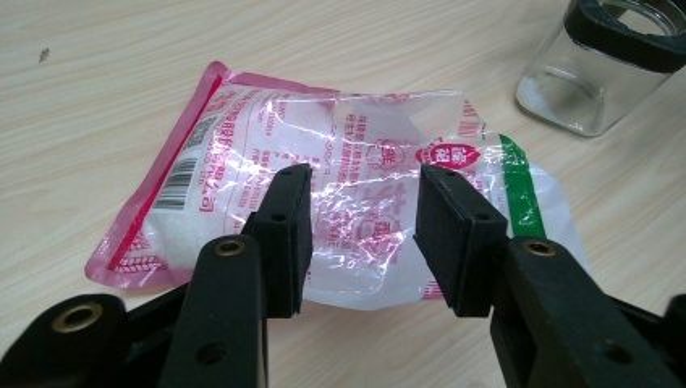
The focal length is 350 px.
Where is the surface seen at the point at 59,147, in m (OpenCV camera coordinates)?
(-0.182, -0.030, 0.223)

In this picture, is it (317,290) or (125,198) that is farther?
(125,198)

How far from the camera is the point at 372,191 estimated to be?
17.1cm

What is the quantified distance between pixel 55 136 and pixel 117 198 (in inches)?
2.64

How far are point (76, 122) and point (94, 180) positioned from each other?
2.04 inches

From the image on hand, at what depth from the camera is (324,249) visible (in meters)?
0.159

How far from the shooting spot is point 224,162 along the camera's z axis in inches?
7.04

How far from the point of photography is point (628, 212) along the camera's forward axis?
0.243 meters

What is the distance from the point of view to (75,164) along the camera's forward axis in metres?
0.219

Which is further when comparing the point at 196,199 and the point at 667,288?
the point at 667,288

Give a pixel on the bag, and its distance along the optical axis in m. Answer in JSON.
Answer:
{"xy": [356, 170], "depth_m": 0.175}

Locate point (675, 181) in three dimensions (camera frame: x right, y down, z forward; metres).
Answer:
(0.248, -0.010, 0.260)

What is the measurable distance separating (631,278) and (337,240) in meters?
0.194

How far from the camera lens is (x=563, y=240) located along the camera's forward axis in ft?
0.448

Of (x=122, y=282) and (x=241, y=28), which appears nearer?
(x=122, y=282)

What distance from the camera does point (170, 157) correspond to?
0.671 ft

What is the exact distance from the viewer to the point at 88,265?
173mm

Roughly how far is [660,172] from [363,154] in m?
0.246
